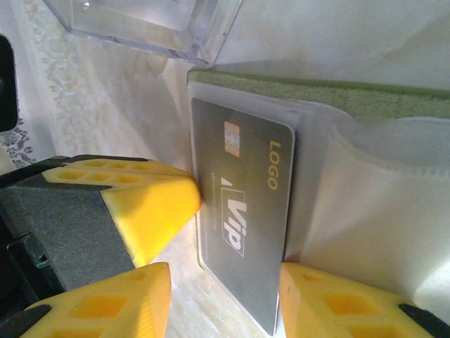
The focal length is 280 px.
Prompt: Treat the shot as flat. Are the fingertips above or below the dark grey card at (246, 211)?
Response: Below.

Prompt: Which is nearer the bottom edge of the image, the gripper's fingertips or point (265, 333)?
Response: Point (265, 333).

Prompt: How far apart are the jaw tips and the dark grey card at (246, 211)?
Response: About 2.3 cm.

